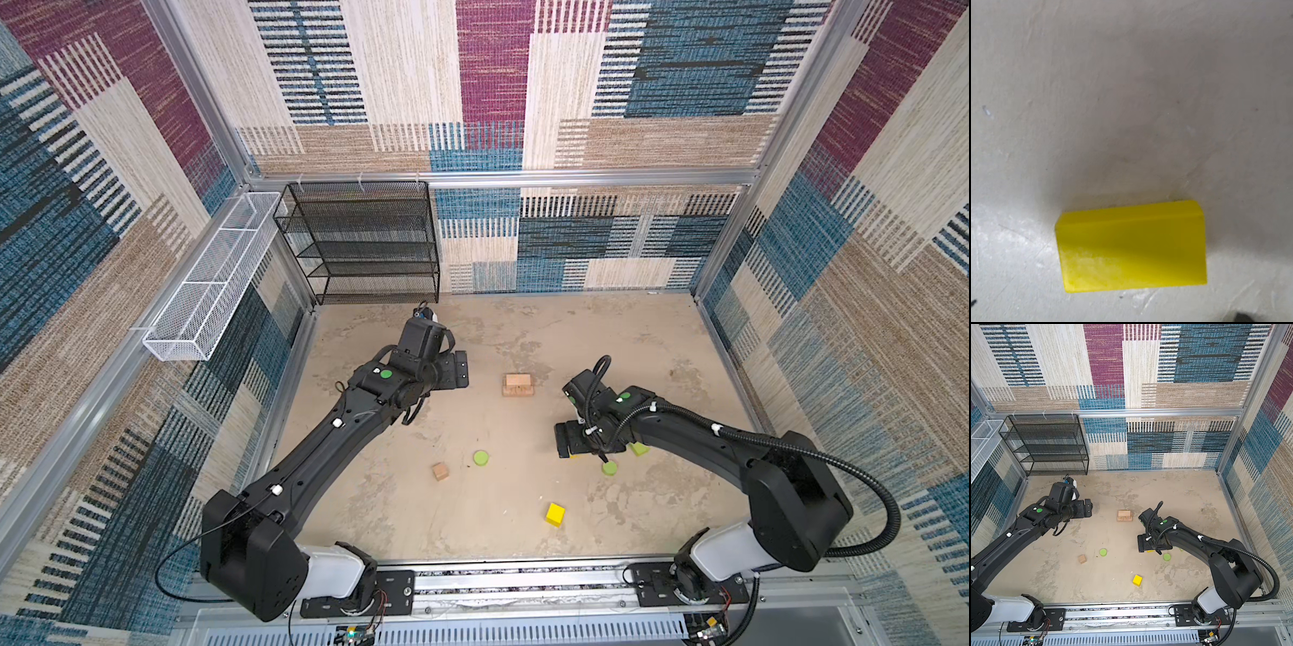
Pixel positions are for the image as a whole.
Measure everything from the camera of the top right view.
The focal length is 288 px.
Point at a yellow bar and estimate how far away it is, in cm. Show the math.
Position in the image: (1131, 247)
Edge pixels: (1058, 251), (1205, 242)
Apparent span = sqrt((1205 - 1058)**2 + (251 - 242)**2) = 147 px
True span ~ 6.0 cm
Depth = focal length * true span / apparent span = 288 * 6.0 / 147 = 11.8 cm
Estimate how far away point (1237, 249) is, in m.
0.130
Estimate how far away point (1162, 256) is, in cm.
11.6
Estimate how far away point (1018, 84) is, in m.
0.122
